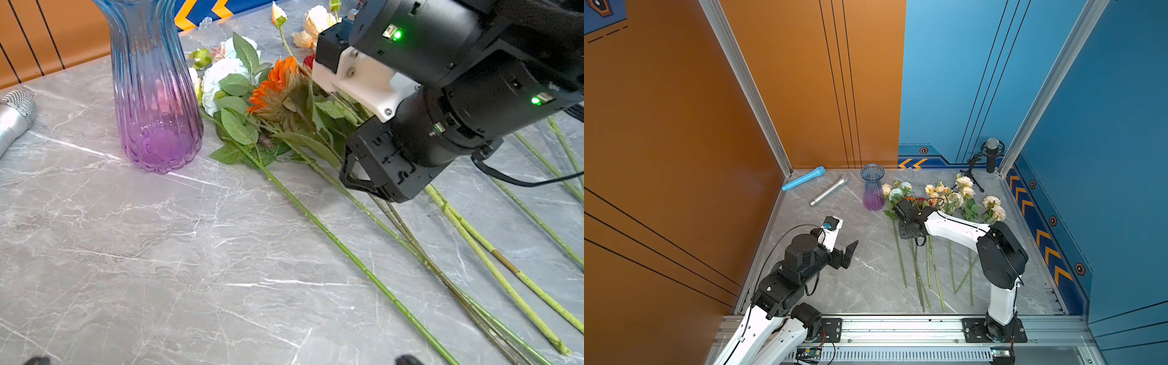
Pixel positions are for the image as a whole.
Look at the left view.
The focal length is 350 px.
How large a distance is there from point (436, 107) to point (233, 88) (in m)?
0.273

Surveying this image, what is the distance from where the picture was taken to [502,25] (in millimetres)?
198

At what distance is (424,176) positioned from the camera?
30.5cm

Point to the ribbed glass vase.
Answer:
[148, 56]

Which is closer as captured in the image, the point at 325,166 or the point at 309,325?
the point at 309,325

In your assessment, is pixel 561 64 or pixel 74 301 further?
pixel 74 301

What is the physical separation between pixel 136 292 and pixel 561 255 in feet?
1.447

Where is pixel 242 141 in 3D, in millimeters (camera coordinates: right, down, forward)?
(-63, -48, 427)

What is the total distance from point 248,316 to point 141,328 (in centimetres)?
10.3

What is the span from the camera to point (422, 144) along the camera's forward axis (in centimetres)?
28.7

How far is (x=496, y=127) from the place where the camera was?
242 millimetres

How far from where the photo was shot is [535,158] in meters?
0.510

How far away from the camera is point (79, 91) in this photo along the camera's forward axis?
48.8cm

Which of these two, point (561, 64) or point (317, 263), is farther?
point (317, 263)

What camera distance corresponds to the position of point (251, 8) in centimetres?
71.9

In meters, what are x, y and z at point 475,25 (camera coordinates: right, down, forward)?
(0.091, -0.076, 0.201)

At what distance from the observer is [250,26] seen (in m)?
0.645

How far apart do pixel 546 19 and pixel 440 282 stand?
0.261m
